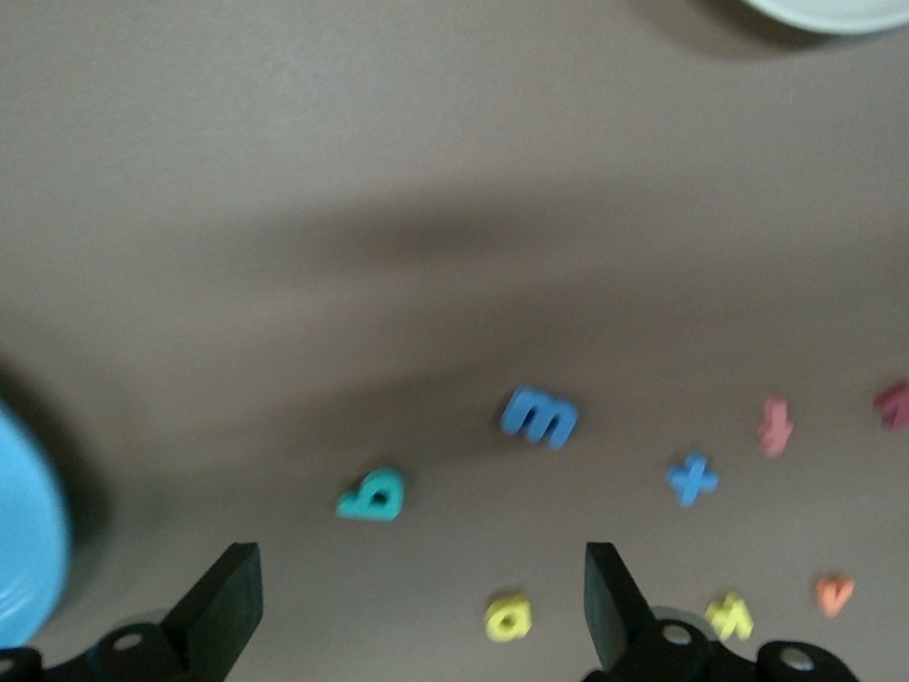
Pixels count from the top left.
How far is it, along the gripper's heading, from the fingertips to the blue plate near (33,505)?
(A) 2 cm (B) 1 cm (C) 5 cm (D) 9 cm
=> D
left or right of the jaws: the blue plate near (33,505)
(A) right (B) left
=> B
